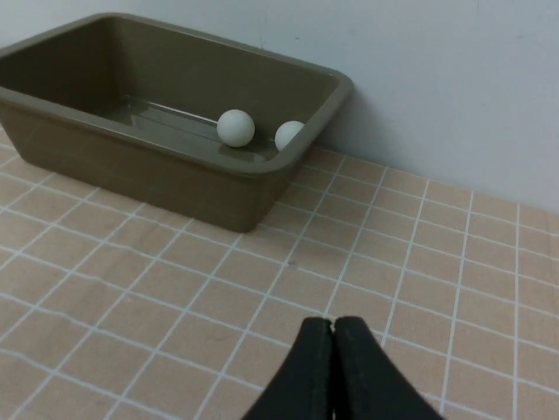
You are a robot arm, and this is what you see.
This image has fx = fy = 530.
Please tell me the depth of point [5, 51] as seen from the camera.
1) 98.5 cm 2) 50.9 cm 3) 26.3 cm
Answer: 2)
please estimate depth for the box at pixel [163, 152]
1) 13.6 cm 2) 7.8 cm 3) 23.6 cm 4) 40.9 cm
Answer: 4)
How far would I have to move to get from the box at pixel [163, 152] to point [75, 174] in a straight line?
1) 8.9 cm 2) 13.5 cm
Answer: 2)
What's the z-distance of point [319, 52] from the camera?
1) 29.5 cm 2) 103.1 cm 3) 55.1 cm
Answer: 3)
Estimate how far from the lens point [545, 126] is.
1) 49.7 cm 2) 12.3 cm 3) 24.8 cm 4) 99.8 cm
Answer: 1)
